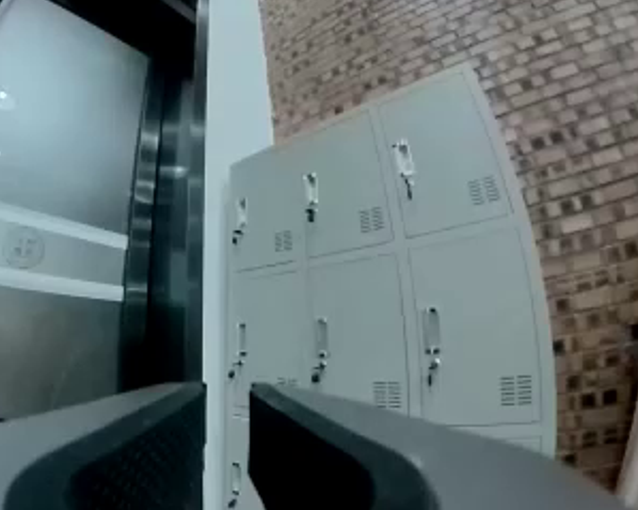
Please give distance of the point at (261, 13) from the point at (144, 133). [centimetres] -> About 160.4 centimetres
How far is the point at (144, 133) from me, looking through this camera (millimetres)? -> About 1128 millimetres
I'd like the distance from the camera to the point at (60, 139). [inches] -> About 32.1 inches
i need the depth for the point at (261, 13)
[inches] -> About 79.1 inches
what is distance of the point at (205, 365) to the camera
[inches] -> About 37.9 inches
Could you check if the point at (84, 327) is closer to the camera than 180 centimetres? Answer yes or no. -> Yes
